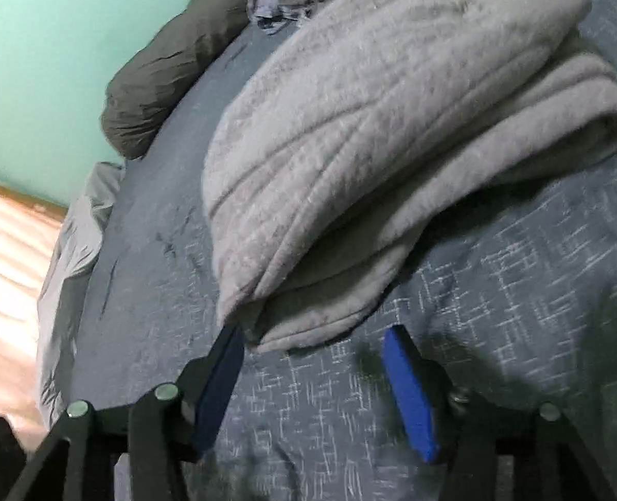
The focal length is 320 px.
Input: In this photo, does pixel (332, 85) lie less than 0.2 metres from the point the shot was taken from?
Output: Yes.
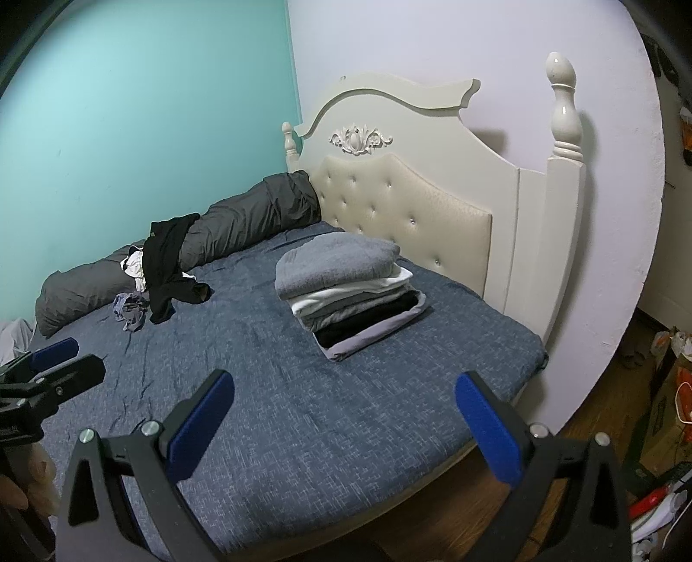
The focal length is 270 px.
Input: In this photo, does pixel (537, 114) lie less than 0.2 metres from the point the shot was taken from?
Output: No.
